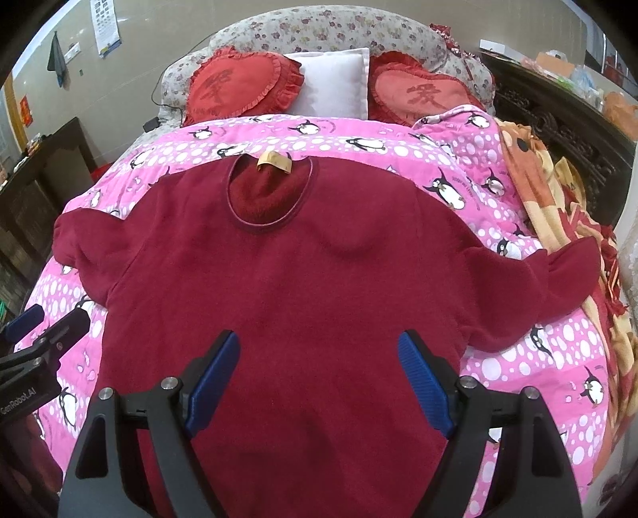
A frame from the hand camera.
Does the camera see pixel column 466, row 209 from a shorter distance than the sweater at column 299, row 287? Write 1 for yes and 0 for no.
0
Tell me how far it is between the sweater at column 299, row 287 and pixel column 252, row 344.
Roughly 0.061 metres in a straight line.
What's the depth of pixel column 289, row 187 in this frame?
0.233 metres or so.
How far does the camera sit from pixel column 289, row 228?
I'd estimate 0.226 metres.
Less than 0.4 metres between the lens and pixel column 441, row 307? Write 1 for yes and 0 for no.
1
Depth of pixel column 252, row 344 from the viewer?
Close to 0.184 metres.
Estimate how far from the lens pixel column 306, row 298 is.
That's 0.200 metres.
